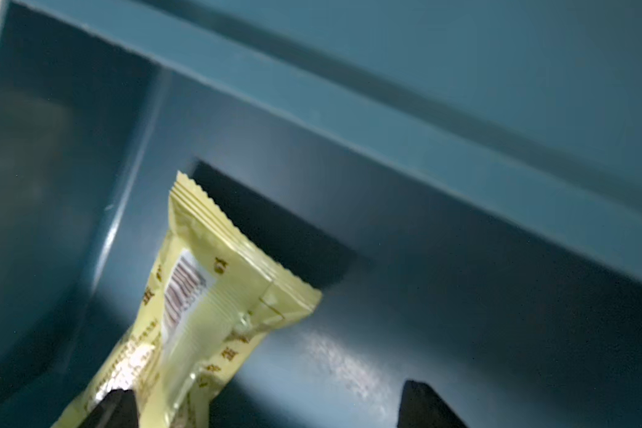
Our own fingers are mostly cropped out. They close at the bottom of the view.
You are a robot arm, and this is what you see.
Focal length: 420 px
how far the open teal drawer at (11, 195) from gripper fingers
Options: 8 cm | 4 cm | 14 cm
8 cm
